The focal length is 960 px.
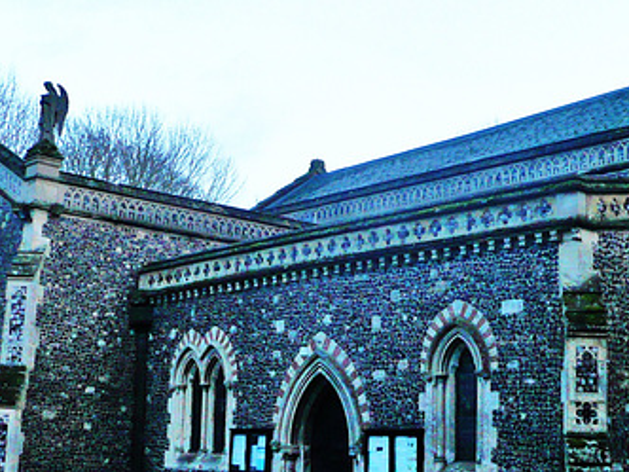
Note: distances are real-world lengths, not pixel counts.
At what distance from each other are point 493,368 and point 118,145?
117 ft

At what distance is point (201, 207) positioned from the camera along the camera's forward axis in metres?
24.4

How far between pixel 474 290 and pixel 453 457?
2693mm

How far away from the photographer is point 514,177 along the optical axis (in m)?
22.7

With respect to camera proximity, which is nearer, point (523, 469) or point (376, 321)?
point (523, 469)

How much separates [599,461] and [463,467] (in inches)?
98.6

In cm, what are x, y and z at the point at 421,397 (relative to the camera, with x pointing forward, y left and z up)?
(1546, -175, -263)

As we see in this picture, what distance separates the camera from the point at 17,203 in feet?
71.6

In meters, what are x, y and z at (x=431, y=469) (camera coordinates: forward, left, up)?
(15.01, -1.85, -3.71)

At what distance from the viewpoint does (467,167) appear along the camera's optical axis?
23.8 meters

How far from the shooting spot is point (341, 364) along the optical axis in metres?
17.0

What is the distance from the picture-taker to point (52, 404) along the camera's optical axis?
21.1 meters

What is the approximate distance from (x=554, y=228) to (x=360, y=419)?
4960mm

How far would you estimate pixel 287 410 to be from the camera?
59.5ft

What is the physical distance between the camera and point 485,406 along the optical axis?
14.3 m

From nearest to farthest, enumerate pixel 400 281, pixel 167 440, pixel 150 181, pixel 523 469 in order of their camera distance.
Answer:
pixel 523 469
pixel 400 281
pixel 167 440
pixel 150 181

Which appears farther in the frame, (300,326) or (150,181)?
(150,181)

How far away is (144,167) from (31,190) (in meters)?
25.4

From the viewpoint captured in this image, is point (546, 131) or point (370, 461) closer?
point (370, 461)

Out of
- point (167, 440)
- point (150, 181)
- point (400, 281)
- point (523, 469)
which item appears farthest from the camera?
point (150, 181)

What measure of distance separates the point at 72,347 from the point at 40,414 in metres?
1.61

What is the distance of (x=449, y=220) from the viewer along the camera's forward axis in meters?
15.6

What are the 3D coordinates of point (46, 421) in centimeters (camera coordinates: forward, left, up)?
(2099, 576, -402)
